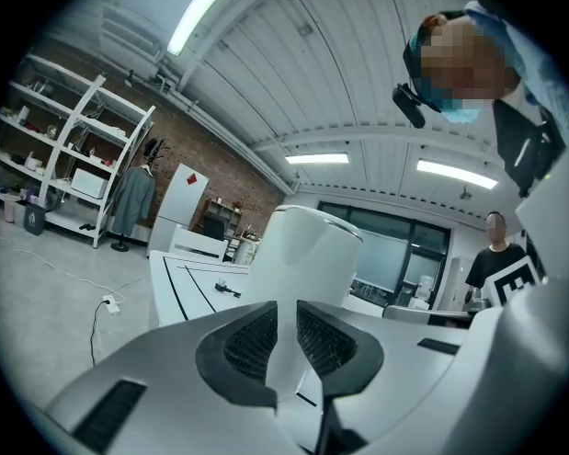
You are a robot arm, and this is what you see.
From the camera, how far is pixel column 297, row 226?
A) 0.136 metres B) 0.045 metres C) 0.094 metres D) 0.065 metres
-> A
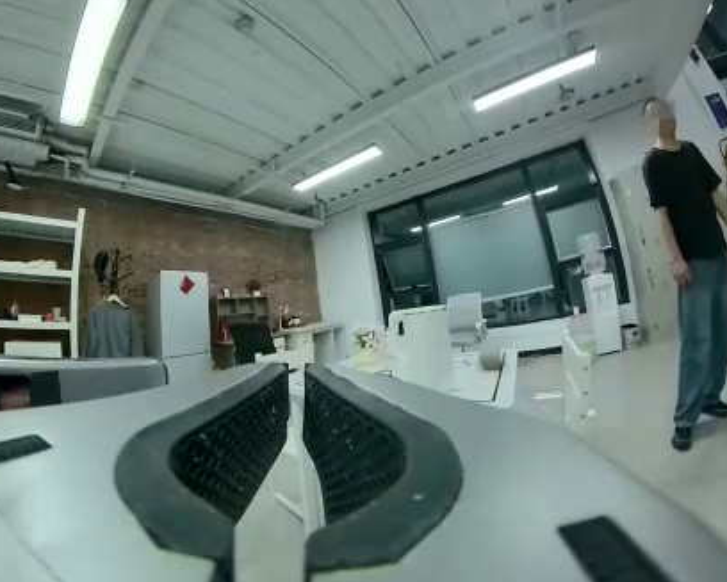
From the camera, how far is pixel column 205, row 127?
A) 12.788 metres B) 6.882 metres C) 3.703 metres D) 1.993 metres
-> D
